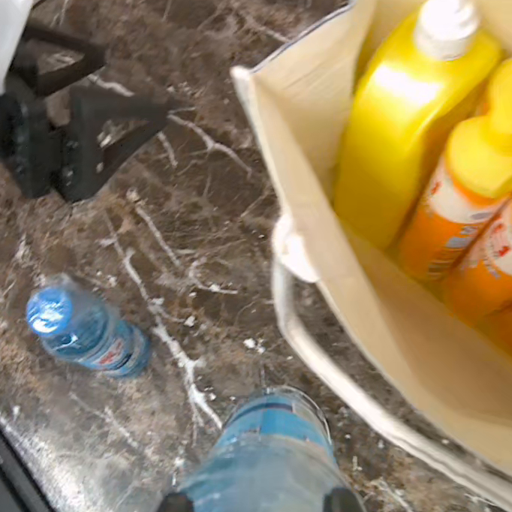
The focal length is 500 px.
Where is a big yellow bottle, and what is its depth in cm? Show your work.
Location: (419, 86)
Endpoints: (365, 72), (474, 105)
Size in the image = √((474 − 365)² + (105 − 72)²) = 114 px
Actual size ≈ 7.6 cm
Depth = focal length × actual size / size in the image = 500 × 7.6 / 114 = 33.3 cm
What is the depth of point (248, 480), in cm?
9.1
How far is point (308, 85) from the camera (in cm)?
31.1
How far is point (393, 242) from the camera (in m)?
0.49
